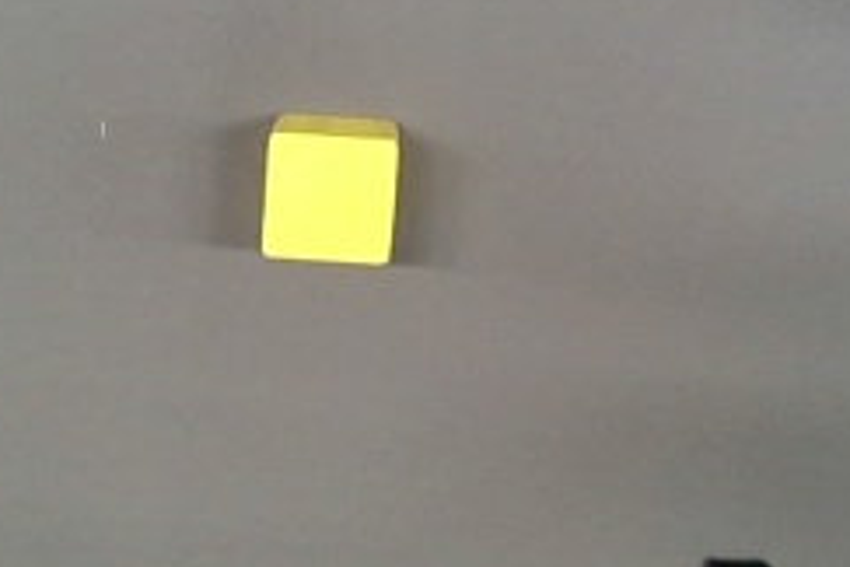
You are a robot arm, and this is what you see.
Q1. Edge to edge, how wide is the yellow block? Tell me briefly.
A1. Something like 0.048 m.

